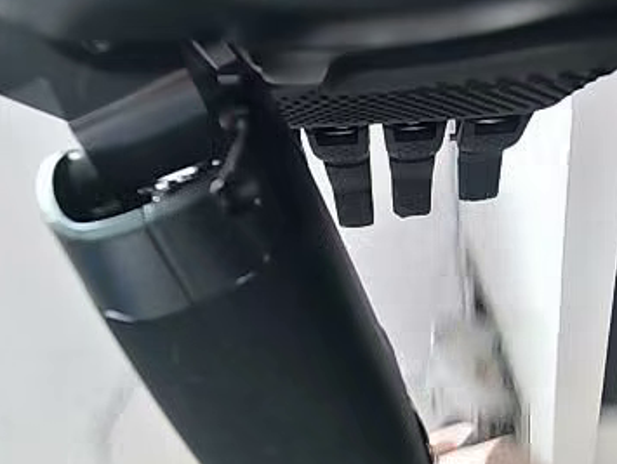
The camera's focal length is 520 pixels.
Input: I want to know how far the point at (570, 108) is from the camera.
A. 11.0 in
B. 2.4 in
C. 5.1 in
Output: A
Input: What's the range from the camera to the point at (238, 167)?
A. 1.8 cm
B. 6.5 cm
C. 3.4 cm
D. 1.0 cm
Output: B
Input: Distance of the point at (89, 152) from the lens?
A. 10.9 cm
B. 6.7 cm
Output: B
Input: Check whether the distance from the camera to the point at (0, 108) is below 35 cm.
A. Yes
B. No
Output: B
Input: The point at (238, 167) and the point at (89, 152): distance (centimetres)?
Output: 1.8 cm.
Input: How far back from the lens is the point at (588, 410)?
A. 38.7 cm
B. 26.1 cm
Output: A
